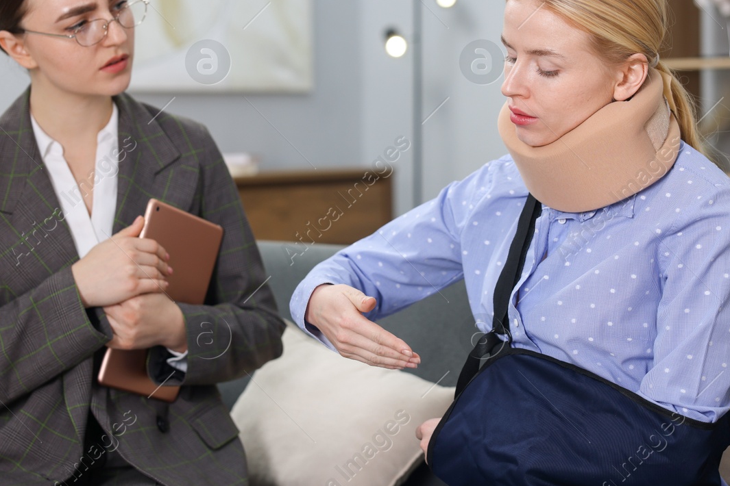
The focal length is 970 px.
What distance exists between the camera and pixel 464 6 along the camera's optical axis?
182 inches

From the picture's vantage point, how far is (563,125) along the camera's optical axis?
1.21 metres

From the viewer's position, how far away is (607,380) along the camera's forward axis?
115 centimetres

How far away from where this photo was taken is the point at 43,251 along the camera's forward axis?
5.08 ft

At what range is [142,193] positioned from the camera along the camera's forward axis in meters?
1.61

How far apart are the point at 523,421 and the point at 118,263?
2.15 feet

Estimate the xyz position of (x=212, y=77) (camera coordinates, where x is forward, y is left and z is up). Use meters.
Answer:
(4.34, 0.68, 0.74)

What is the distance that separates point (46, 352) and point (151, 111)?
0.48 meters

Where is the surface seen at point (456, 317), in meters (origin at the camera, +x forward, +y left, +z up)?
(1.89, -0.17, -0.14)

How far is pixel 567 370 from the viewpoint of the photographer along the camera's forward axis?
1.17 m

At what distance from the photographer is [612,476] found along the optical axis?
3.66 ft

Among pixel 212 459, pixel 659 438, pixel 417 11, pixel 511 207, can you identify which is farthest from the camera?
pixel 417 11

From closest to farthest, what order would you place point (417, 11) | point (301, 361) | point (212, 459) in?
point (212, 459) < point (301, 361) < point (417, 11)

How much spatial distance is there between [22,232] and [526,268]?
80 centimetres

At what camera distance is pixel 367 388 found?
6.16ft

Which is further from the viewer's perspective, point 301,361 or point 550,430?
point 301,361

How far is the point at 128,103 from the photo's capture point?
169 centimetres

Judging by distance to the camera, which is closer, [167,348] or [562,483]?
[562,483]

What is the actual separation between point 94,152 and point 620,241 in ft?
2.96

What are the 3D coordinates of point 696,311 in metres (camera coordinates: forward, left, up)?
(1.12, -0.37, -0.08)

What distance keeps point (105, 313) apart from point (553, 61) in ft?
2.55

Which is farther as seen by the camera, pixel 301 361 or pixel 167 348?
pixel 301 361

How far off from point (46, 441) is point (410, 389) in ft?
2.15
